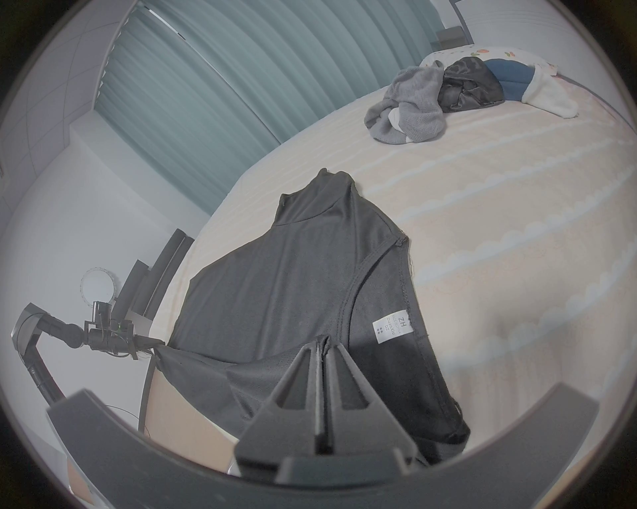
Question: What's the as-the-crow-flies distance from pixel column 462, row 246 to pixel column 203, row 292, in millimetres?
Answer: 519 mm

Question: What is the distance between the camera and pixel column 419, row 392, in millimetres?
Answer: 90 mm

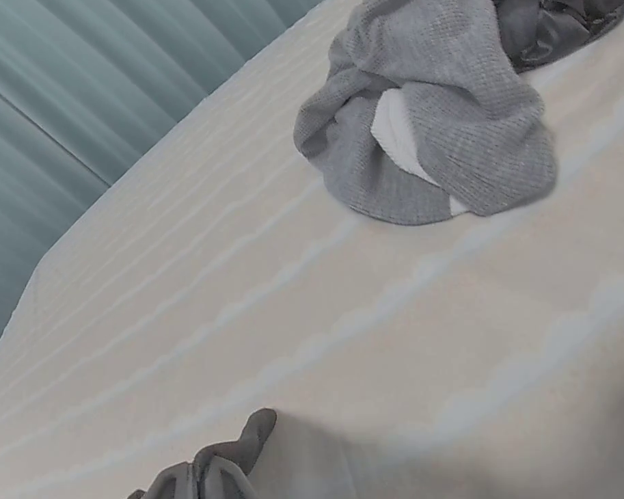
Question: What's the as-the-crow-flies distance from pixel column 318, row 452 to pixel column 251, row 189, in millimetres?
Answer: 306 mm

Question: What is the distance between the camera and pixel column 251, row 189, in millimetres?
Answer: 409 mm

